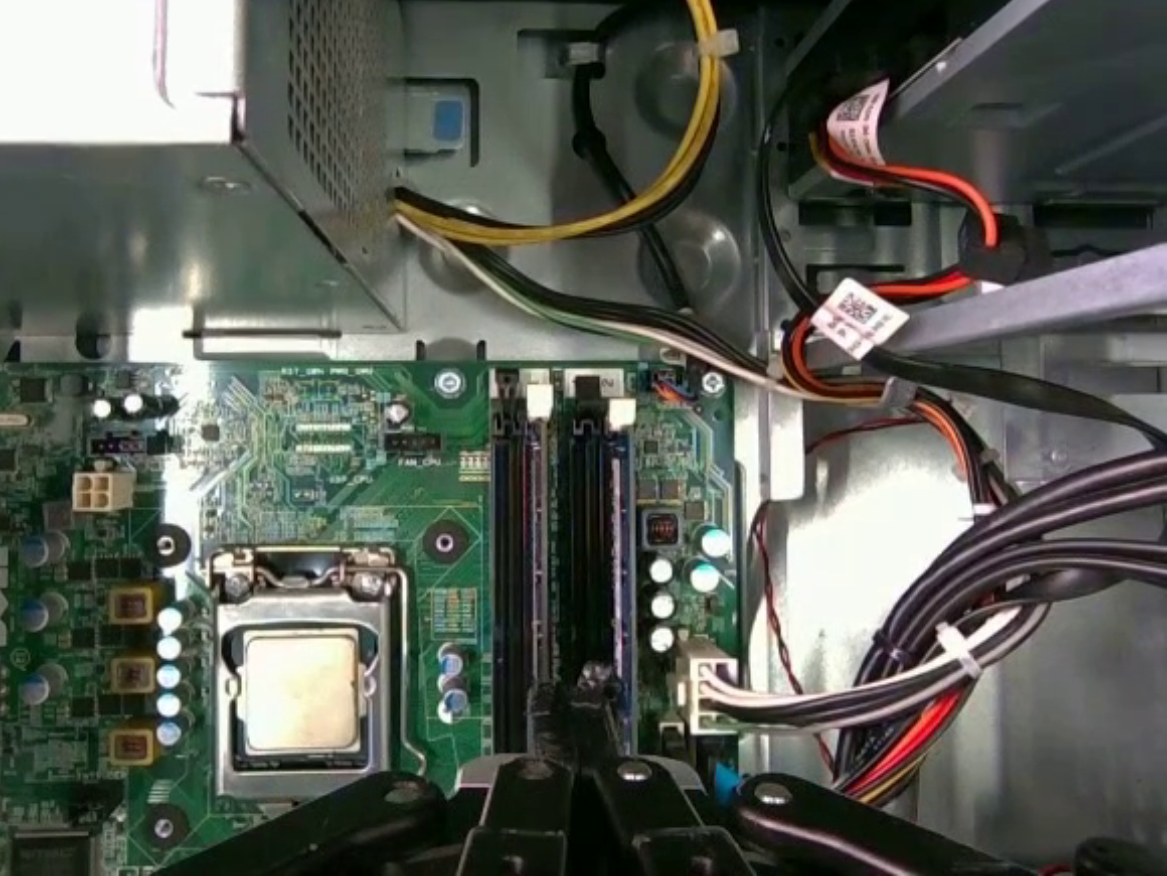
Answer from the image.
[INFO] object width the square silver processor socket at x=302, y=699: 31 millimetres
